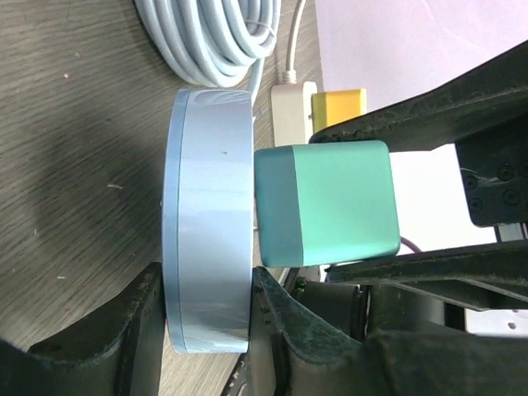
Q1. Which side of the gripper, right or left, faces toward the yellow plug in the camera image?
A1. right

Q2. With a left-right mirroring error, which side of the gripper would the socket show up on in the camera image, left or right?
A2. left

